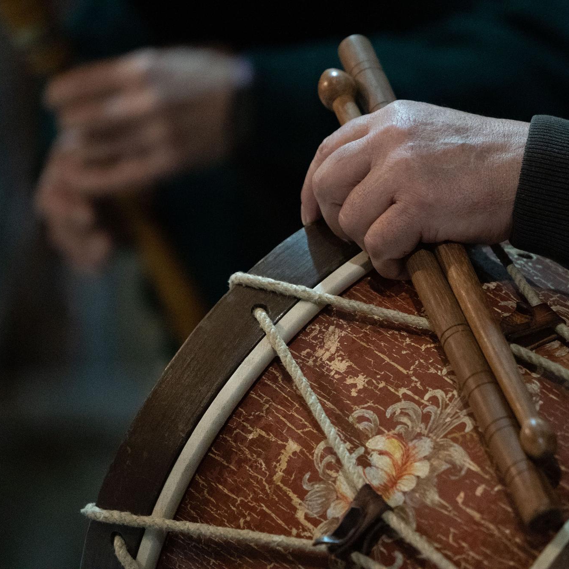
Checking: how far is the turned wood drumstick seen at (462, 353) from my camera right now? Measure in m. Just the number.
0.470

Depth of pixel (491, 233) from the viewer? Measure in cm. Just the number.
51.0

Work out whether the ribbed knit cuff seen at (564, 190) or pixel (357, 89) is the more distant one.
pixel (357, 89)

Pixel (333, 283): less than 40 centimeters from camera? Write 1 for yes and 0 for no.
0

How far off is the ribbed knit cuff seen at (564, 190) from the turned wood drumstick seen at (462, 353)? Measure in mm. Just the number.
102

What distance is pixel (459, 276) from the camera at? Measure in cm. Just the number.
49.6

